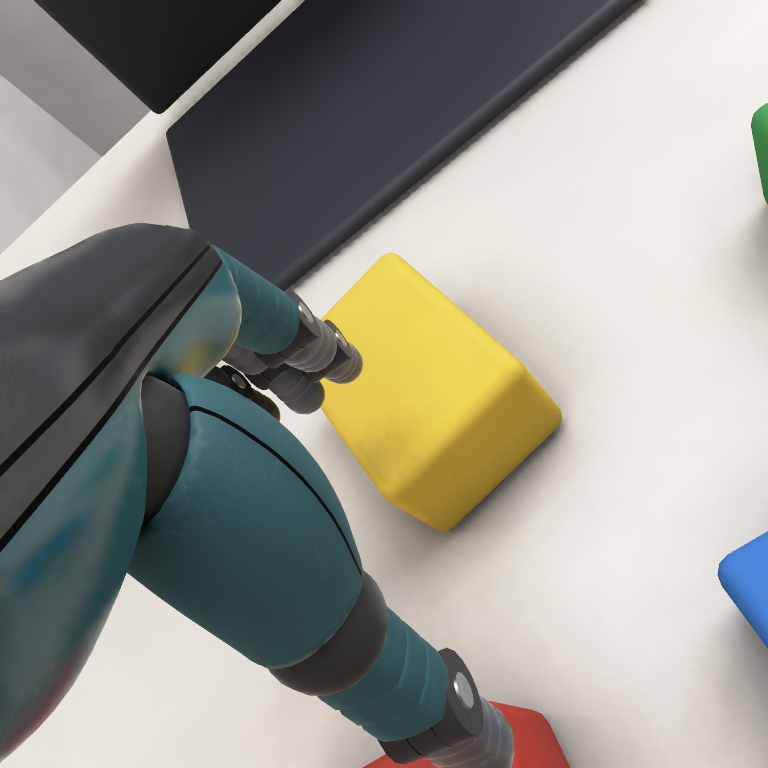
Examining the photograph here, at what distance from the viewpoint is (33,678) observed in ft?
0.205

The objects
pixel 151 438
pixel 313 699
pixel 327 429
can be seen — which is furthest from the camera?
pixel 327 429

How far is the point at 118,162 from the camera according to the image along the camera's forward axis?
0.644 m

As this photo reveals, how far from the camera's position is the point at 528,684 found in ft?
0.758

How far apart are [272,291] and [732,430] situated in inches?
6.63

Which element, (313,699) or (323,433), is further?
(323,433)

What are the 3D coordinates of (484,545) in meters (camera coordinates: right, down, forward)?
(0.040, 0.064, 0.263)

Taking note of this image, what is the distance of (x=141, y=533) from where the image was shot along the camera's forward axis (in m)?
0.085

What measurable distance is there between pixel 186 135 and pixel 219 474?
0.538 meters

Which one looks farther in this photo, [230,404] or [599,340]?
[599,340]

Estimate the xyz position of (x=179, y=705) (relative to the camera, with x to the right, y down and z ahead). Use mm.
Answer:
(-95, 149, 310)

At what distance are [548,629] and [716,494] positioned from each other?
0.074 metres

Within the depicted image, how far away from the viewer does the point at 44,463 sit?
0.065 m

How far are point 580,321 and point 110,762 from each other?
299 mm

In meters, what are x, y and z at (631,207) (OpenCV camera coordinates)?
(0.110, -0.078, 0.296)

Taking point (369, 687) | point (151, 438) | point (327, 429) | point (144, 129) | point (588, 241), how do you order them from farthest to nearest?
point (144, 129) → point (327, 429) → point (588, 241) → point (369, 687) → point (151, 438)

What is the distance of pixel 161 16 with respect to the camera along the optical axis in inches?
21.52

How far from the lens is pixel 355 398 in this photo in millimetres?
266

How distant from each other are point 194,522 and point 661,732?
0.603ft

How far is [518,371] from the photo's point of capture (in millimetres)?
233

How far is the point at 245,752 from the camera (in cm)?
28.0

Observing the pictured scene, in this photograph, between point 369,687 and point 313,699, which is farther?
point 313,699

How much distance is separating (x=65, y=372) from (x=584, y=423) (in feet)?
0.728
